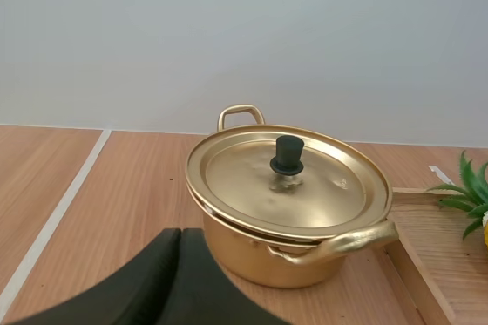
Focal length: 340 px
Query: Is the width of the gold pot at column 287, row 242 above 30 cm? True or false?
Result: False
